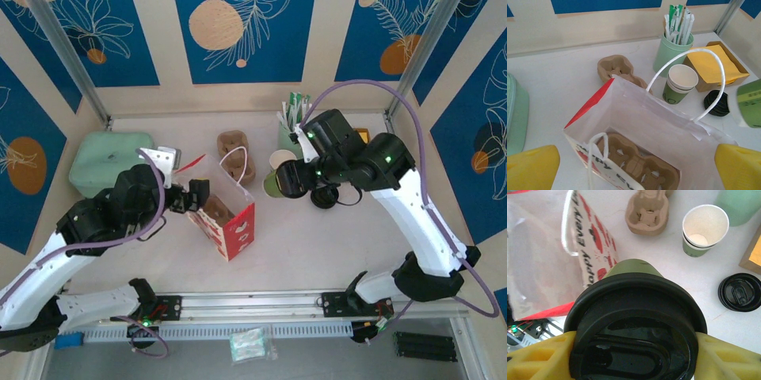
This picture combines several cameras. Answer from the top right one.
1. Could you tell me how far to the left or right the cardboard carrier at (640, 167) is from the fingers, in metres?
0.011 m right
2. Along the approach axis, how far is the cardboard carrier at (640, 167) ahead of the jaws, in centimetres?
19.3 cm
